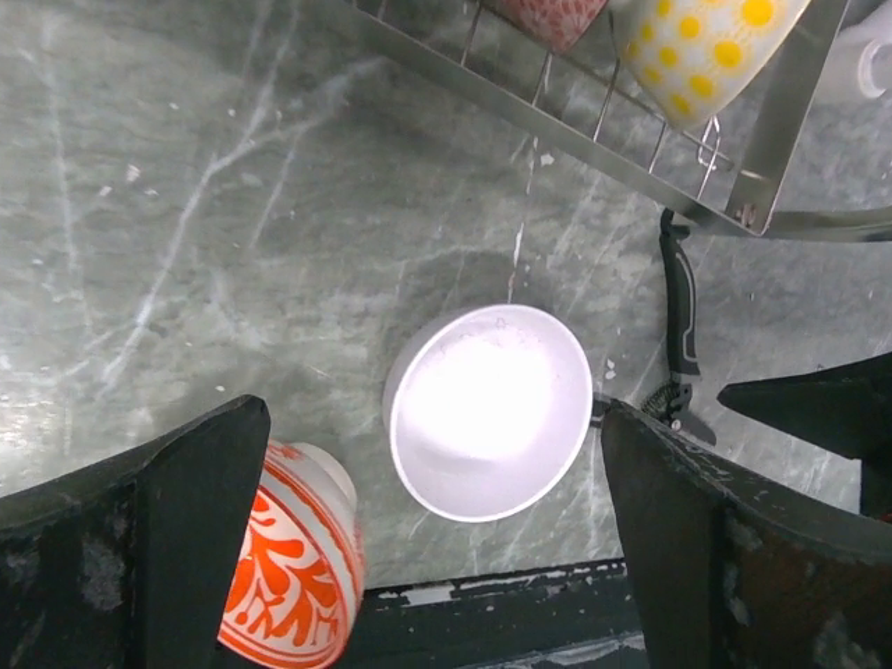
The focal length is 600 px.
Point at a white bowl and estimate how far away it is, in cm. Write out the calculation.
Pixel: (489, 386)
Edges: (390, 433), (592, 392)
Size in the image = sqrt((592 - 390)**2 + (433 - 392)**2) = 206 px
Physical size ~ 10.8 cm
Distance from the camera = focal length * physical size / size in the image = 600 * 10.8 / 206 = 31.5 cm
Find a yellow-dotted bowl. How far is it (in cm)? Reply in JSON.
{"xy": [694, 45], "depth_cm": 22.4}
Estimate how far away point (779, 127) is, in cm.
32.4
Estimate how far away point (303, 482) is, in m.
0.244
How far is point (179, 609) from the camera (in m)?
0.102
